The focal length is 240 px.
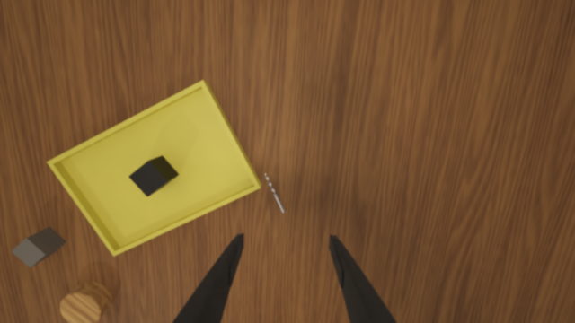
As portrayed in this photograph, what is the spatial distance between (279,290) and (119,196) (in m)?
0.232

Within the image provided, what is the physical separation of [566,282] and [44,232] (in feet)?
2.170

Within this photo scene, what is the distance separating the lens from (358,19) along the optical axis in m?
0.248

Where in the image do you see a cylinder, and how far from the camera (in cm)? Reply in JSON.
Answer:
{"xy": [86, 303], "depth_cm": 29.6}

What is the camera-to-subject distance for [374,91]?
26.3 cm

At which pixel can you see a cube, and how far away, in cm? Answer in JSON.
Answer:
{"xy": [154, 175], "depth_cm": 25.1}

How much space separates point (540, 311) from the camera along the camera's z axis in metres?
0.324

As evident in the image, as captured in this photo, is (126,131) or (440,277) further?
(440,277)

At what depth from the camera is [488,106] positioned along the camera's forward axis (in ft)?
0.875

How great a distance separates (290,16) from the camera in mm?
248

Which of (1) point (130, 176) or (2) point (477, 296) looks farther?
(2) point (477, 296)

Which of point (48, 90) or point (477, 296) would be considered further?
point (477, 296)

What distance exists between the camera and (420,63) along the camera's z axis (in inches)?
10.13

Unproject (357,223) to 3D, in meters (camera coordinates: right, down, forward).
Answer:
(0.086, 0.077, 0.297)

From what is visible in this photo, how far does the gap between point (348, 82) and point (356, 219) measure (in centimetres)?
16.2

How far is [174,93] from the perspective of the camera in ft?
0.867

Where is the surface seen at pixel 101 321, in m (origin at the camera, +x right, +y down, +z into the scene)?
(-0.254, 0.219, 0.328)

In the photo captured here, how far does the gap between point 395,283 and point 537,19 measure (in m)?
0.336

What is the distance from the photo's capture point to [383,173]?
0.929 feet

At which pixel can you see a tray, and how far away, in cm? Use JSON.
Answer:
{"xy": [145, 136], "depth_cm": 27.1}
